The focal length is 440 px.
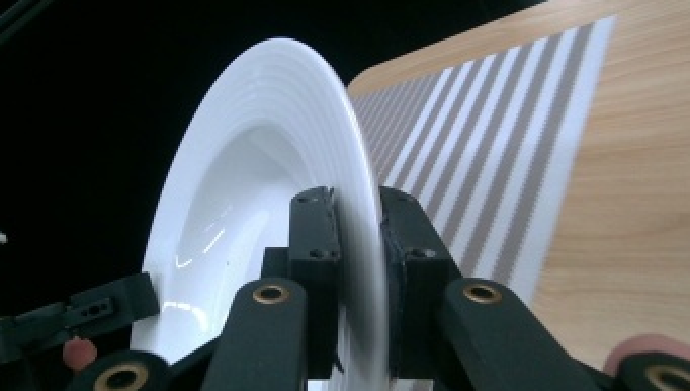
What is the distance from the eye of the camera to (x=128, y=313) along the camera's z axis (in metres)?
0.213

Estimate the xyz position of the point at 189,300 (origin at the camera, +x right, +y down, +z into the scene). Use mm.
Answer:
(-78, 52, 214)

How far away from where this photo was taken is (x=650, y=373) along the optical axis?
5.8 cm

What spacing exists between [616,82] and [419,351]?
282mm

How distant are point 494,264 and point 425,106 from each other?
0.206 meters

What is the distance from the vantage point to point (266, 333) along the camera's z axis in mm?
62

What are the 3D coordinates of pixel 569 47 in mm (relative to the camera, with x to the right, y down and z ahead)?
(169, -112, 345)

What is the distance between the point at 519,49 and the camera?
0.385 m

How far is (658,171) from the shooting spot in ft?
0.764

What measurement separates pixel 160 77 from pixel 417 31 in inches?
28.25

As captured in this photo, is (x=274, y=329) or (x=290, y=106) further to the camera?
(x=290, y=106)

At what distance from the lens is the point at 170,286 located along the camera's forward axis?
0.220 metres

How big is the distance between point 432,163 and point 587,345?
0.187 meters

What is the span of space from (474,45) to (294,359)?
439mm

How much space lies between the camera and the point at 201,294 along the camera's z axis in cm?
21.2

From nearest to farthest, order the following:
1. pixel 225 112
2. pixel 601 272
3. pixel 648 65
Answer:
pixel 225 112
pixel 601 272
pixel 648 65

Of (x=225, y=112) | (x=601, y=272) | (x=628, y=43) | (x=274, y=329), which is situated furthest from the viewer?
(x=628, y=43)

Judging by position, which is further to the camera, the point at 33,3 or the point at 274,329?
the point at 33,3

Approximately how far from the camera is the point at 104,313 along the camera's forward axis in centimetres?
20.8

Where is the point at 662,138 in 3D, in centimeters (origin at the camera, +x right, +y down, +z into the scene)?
(16.8, -3.0, 24.4)

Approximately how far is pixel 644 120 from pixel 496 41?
19.1 cm

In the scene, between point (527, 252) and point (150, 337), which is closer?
point (150, 337)

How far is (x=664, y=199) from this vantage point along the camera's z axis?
221mm
